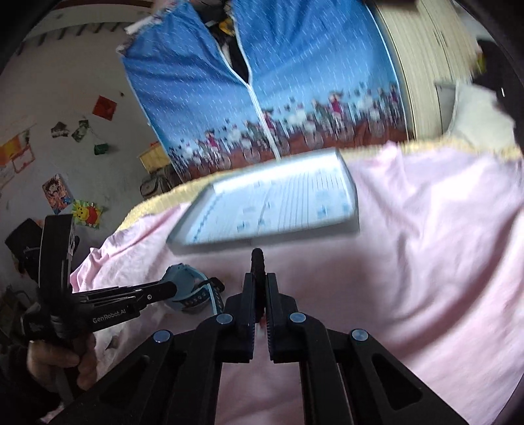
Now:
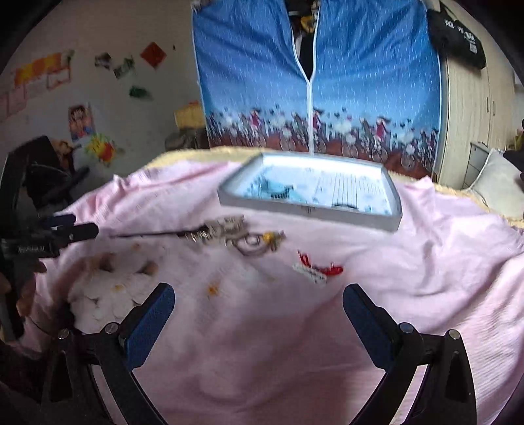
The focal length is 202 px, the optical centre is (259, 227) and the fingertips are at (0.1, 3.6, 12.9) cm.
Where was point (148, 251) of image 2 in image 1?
[113, 326]
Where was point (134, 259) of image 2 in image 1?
[105, 335]
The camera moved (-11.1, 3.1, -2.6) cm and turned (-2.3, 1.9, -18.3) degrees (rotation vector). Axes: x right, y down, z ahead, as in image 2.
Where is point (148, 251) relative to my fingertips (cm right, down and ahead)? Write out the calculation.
In image 1: (113, 326)
Lens distortion: too large to triangulate
Estimated depth ≈ 23.3 cm
Right of the camera ≈ -14.4 cm
Down from the camera ≈ 3.2 cm
Offset = (right, down, depth) - fingertips = (-14.4, 3.2, 23.3) - (0.1, 3.6, 12.9) = (-14.5, -0.4, 10.4) cm
Is that point where the fingertips would close? no
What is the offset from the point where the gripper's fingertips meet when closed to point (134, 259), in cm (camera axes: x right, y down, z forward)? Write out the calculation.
In image 1: (105, 335)
Lens distortion: too large to triangulate
Estimated depth ≈ 21.9 cm
Right of the camera ≈ -15.9 cm
Down from the camera ≈ 4.1 cm
Offset = (right, down, depth) - fingertips = (-15.9, 4.1, 21.9) - (0.1, 3.6, 12.9) = (-16.0, 0.5, 9.0) cm
Is that point where the fingertips would close? no
